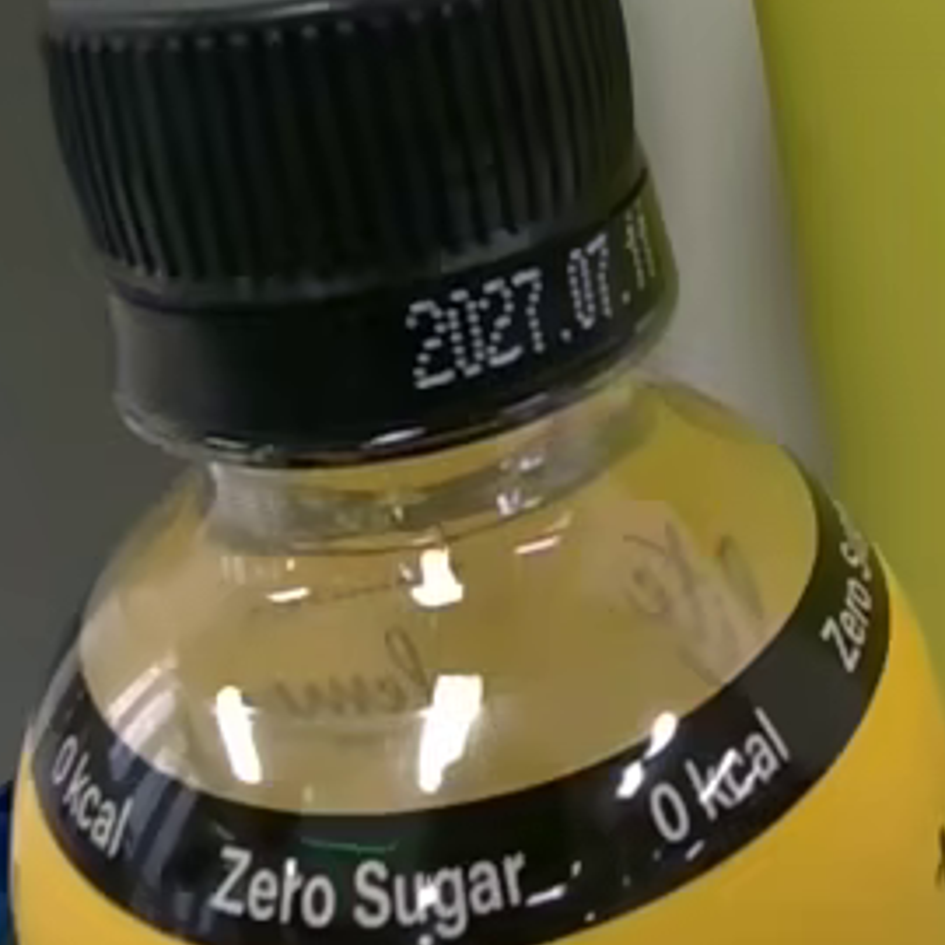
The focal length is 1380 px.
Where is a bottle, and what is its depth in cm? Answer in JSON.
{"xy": [491, 873], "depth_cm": 6.9}
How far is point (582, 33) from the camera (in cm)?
7.0
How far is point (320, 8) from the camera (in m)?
0.06
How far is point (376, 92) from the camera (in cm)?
6.4
